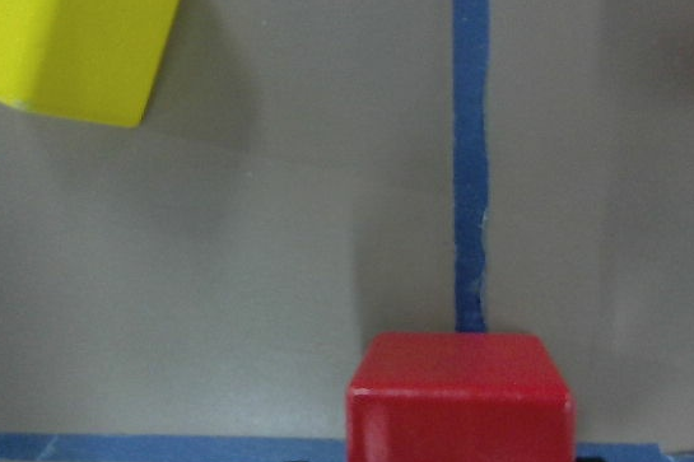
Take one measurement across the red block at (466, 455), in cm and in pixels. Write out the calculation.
Real size ≈ 4.9 cm
Edge pixels: (349, 455), (573, 455)
Apparent size = 573 - 349 = 224 px
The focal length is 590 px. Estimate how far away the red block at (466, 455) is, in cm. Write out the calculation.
Distance = focal length · real size / apparent size = 590 · 4.9 / 224 = 12.9 cm
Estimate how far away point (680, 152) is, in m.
0.160
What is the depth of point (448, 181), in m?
0.168
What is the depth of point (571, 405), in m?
0.126
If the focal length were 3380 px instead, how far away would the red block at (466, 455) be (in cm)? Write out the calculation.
Distance = focal length · real size / apparent size = 3380 · 4.9 / 224 = 73.9 cm
